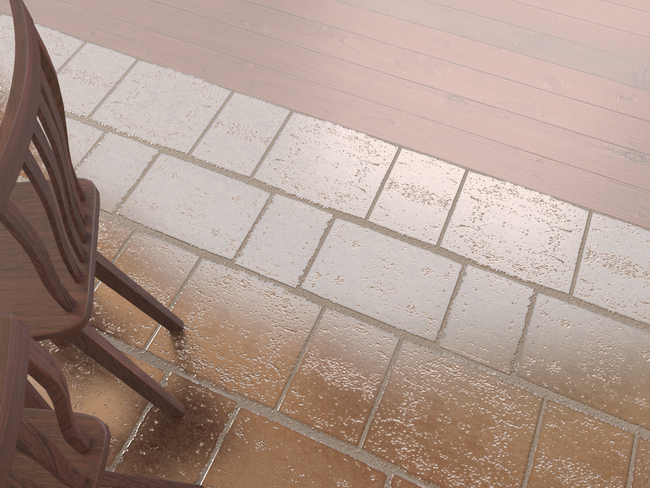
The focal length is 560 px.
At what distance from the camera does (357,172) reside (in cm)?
237

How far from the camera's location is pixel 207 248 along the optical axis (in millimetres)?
2191

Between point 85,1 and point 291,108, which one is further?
point 85,1

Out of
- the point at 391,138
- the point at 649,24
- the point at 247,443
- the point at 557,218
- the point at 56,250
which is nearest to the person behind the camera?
the point at 56,250

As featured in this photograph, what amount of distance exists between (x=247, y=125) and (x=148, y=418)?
1.29 metres

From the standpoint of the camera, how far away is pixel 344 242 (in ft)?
7.24

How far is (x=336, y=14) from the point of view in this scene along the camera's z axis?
9.40 feet

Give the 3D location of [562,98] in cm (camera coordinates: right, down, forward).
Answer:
(109, -67, 258)

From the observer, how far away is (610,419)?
1.87m

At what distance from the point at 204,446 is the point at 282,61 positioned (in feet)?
5.80

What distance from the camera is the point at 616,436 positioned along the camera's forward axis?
1.85 m

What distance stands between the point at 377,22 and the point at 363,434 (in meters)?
2.01

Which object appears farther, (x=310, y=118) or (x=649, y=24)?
(x=649, y=24)

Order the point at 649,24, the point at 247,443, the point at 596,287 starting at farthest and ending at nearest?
the point at 649,24 → the point at 596,287 → the point at 247,443

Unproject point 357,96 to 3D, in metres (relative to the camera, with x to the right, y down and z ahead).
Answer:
(0.15, -0.68, 2.59)

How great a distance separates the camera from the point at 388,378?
6.36 ft

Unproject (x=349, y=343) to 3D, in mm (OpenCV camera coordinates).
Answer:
(87, 353, 2002)

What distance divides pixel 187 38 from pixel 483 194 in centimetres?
162

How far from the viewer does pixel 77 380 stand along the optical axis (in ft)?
6.35

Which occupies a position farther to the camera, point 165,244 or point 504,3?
point 504,3

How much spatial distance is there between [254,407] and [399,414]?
19.2 inches

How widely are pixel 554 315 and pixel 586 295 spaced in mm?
155

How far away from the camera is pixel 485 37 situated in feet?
9.13
